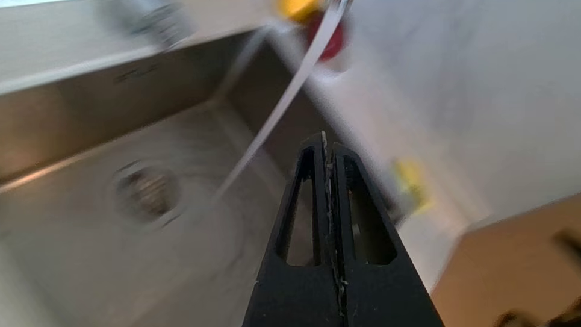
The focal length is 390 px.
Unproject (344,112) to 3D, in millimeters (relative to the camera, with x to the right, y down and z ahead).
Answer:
(97, -92, 709)

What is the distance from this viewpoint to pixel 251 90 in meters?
0.755

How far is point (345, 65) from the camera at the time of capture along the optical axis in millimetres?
747

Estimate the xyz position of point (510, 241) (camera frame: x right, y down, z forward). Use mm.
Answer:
(383, 135, 679)

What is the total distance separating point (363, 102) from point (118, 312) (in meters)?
0.548

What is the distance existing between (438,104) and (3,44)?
631 millimetres

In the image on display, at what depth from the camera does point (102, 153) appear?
638mm

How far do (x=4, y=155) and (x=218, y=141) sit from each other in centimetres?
38.1

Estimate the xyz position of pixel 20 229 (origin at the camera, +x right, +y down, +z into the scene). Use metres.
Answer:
(-0.365, 0.089, 0.518)

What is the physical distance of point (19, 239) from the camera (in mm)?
511

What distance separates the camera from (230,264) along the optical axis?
67.3 cm

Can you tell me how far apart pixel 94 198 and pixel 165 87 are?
0.668 ft

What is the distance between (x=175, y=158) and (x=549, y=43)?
0.626m

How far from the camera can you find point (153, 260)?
60.4cm

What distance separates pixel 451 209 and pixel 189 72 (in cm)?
53.5

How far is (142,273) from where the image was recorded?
1.920 feet

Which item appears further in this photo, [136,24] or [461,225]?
[461,225]

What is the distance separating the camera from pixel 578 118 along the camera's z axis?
57.7 centimetres

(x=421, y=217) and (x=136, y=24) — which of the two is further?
(x=421, y=217)

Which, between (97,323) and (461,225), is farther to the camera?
(461,225)

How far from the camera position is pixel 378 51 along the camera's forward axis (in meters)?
0.713
